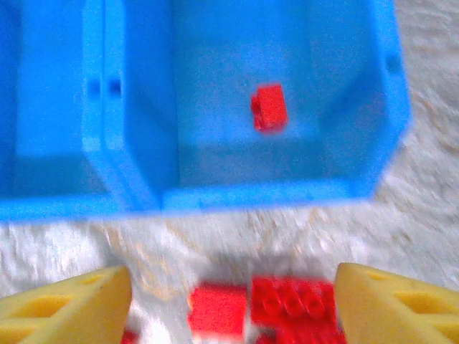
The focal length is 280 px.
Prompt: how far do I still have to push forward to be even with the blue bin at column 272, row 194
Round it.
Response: 9 centimeters

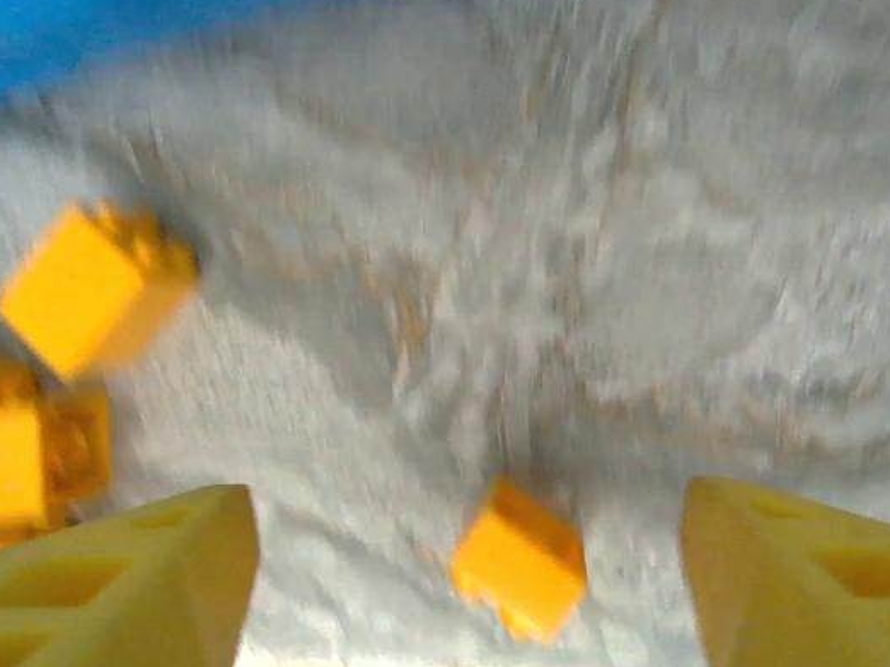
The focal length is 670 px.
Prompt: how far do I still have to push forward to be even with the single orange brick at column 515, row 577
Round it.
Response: 5 centimeters

